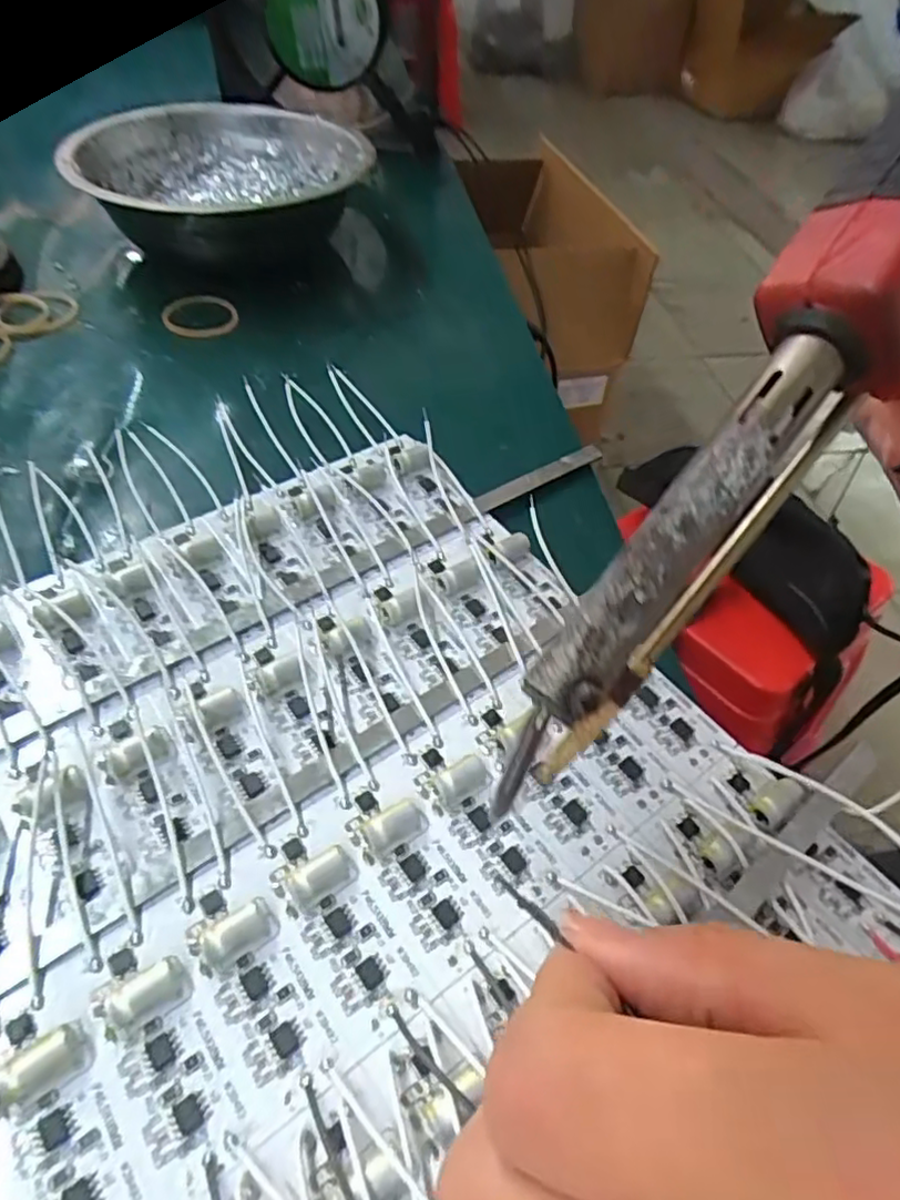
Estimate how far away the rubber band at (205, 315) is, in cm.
28.8
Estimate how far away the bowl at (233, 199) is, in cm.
32.6
